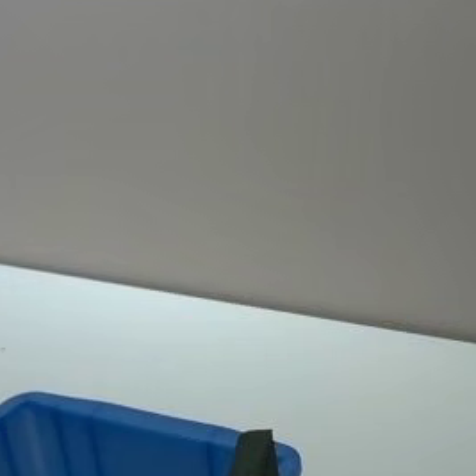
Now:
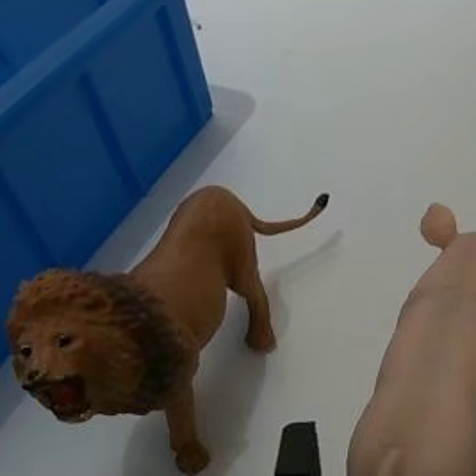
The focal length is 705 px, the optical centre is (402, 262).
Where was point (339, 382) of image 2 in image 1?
out of view
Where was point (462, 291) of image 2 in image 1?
out of view
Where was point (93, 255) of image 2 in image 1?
out of view
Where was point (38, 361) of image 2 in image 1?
out of view
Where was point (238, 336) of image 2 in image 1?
out of view
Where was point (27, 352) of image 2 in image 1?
out of view
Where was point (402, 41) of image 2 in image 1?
out of view
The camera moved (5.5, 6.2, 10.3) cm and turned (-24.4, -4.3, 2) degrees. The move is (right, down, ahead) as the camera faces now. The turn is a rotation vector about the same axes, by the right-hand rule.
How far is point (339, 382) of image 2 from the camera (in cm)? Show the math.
In image 1: out of view, so can't triangulate
Depth: about 21.6 cm
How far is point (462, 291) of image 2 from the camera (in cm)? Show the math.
In image 1: out of view, so can't triangulate
Depth: about 17.9 cm
